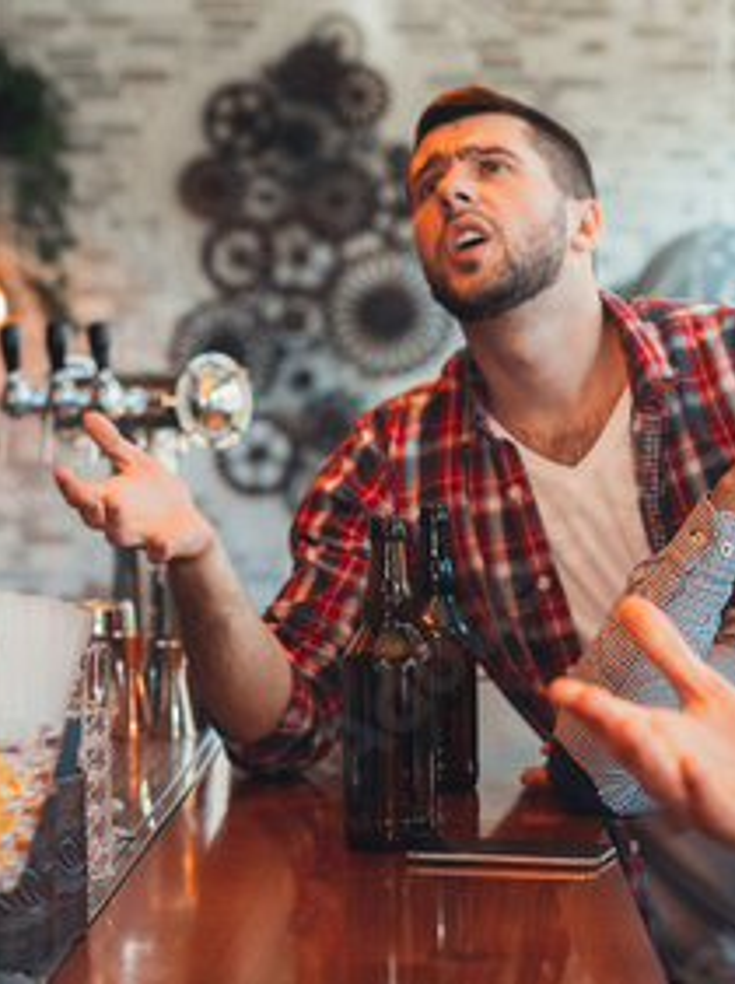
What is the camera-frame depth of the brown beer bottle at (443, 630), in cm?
180.5
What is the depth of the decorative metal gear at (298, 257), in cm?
630.1
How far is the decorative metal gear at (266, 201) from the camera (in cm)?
630.1
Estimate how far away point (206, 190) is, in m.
6.305
